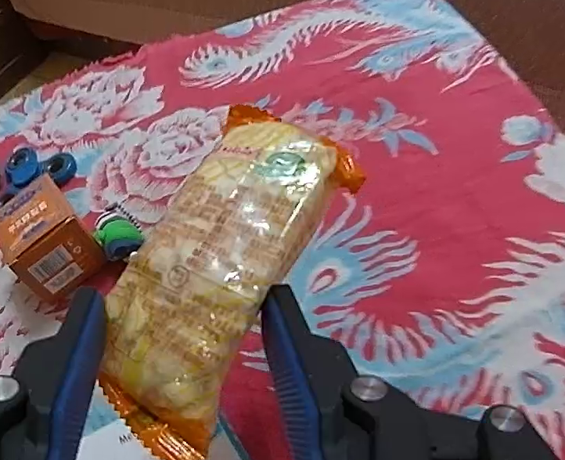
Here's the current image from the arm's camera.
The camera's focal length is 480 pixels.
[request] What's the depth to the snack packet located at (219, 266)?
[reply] Approximately 11.9 cm.
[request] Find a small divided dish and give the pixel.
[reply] I can't find the small divided dish in this picture.
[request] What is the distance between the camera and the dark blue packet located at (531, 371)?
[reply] I can't answer that: there isn't a dark blue packet in the photo.
